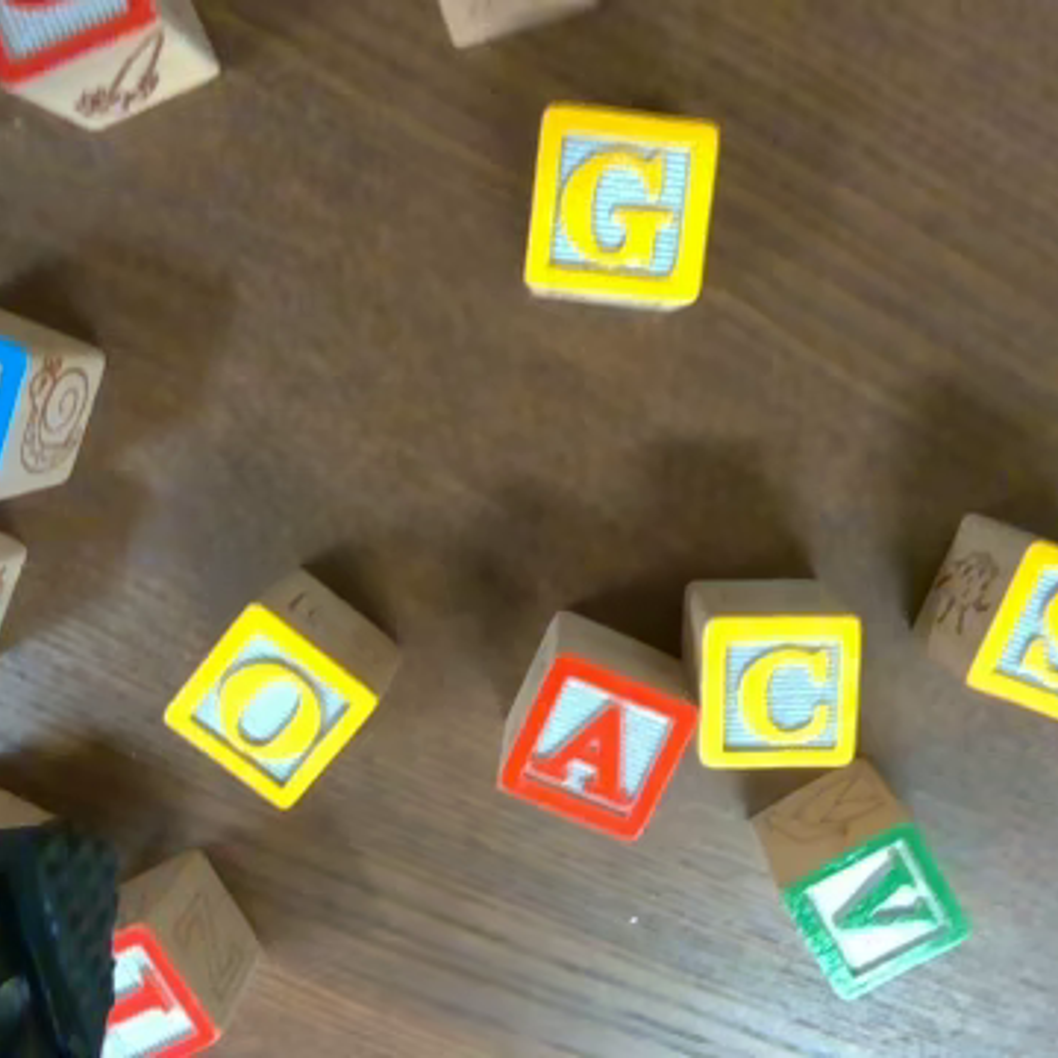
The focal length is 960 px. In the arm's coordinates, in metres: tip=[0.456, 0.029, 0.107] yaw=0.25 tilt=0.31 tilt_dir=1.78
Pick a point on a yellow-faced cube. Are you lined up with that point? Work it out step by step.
Yellow-faced cube: pixel (627, 163)
Going straight down, the gripper lands at: (574, 638)
Offset right in the image ≈ 0.008 m
Offset up in the image ≈ 0.086 m
Image right, in the arm's axes = (cos(yaw), sin(yaw)) = (cos(0.25), sin(0.25)) = (0.969, 0.247)
Image up, in the arm's axes = (-sin(yaw), cos(yaw)) = (-0.247, 0.969)
Move = offset right × image right + offset up × image up = 0.008 × (0.969, 0.247) + 0.086 × (-0.247, 0.969) = (-0.013, 0.085) m
Target = tip + move = (0.456, 0.029) + (-0.013, 0.085) = (0.443, 0.114) m
Distance to move = √((-0.013)² + 0.085²) = 0.086 m
Lined up (within 0.02 m)? 0.086 ≥ 0.02, so no
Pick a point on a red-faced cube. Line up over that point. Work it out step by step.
Red-faced cube: pixel (601, 721)
Going straight down, the gripper lands at: (574, 638)
Offset right in the image ≈ 0.006 m
Offset up in the image ≈ -0.015 m
Image right, in the arm's axes = (cos(yaw), sin(yaw)) = (cos(0.25), sin(0.25)) = (0.969, 0.247)
Image up, in the arm's axes = (-sin(yaw), cos(yaw)) = (-0.247, 0.969)
Move = offset right × image right + offset up × image up = 0.006 × (0.969, 0.247) + (-0.015) × (-0.247, 0.969) = (0.010, -0.013) m
Target = tip + move = (0.456, 0.029) + (0.010, -0.013) = (0.466, 0.016) m
Distance to move = √(0.010² + (-0.013)²) = 0.016 m
Already lined up (within 0.02 m)? 0.016 < 0.02, so yes
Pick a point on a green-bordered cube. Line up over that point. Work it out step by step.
Green-bordered cube: pixel (856, 871)
Going straight down, the gripper lands at: (574, 638)
Offset right in the image ≈ 0.056 m
Offset up in the image ≈ -0.045 m
Image right, in the arm's axes = (cos(yaw), sin(yaw)) = (cos(0.25), sin(0.25)) = (0.969, 0.247)
Image up, in the arm's axes = (-sin(yaw), cos(yaw)) = (-0.247, 0.969)
Move = offset right × image right + offset up × image up = 0.056 × (0.969, 0.247) + (-0.045) × (-0.247, 0.969) = (0.065, -0.030) m
Target = tip + move = (0.456, 0.029) + (0.065, -0.030) = (0.521, -0.001) m
Distance to move = √(0.065² + (-0.030)²) = 0.072 m
Already lined up (within 0.02 m)? 0.072 ≥ 0.02, so no
